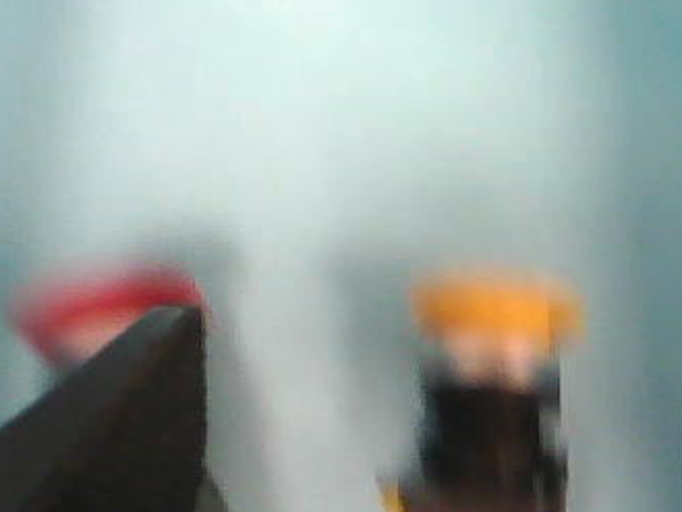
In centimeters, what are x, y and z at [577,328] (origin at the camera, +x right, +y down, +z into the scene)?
(5.6, 1.7, 24.2)

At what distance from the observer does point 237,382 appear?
0.248m

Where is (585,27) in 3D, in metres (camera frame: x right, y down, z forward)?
(0.065, -0.060, 0.262)

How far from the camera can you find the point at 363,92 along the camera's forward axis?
0.266m

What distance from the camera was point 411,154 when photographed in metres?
0.260

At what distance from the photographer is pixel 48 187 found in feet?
0.874

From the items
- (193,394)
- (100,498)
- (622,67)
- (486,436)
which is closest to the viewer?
(100,498)

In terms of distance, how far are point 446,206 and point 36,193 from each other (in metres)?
0.103

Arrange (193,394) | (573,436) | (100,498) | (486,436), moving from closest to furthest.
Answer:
(100,498) < (193,394) < (486,436) < (573,436)

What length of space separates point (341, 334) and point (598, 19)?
106 millimetres

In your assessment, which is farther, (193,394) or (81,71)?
(81,71)

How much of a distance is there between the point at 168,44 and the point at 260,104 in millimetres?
31

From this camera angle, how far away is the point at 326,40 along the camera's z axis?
0.887ft

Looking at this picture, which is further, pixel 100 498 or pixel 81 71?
pixel 81 71

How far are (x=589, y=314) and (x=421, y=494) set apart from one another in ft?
0.222

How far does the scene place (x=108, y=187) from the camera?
26.5 centimetres

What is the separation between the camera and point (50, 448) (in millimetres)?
87

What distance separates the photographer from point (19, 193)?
26.6cm

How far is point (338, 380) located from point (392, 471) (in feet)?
0.079

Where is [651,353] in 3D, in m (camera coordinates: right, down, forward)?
(0.073, 0.023, 0.238)

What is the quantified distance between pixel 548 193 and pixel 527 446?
0.248 feet

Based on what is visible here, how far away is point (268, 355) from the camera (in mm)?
250
